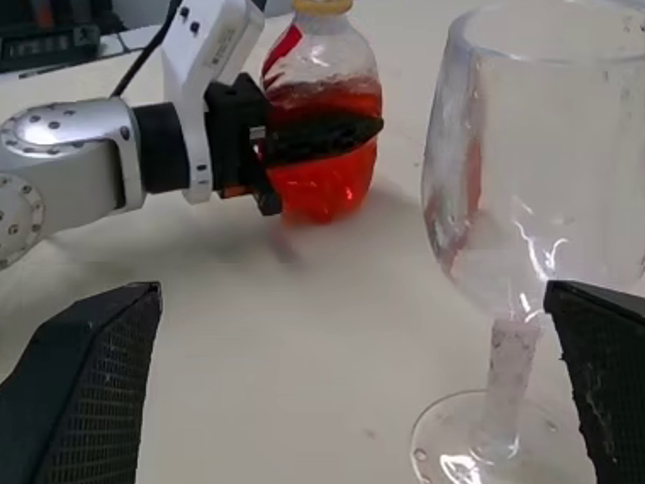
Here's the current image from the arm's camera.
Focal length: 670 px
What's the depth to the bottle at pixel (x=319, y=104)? 37.0 cm
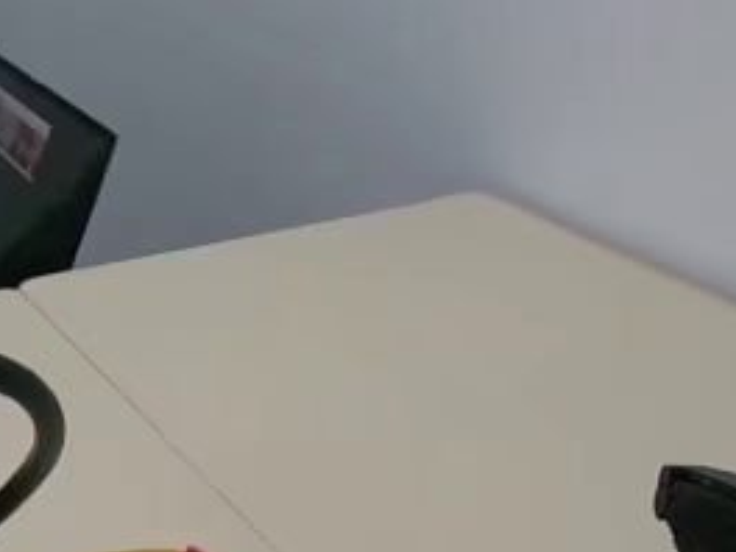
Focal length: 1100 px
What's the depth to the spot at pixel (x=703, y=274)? 76.4 cm
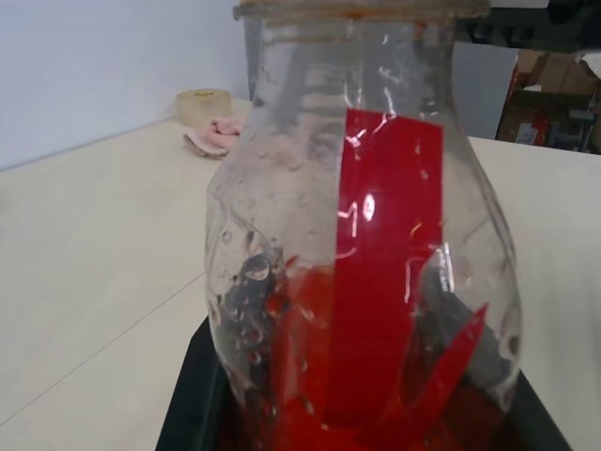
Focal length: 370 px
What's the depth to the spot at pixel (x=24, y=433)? 20.9 cm
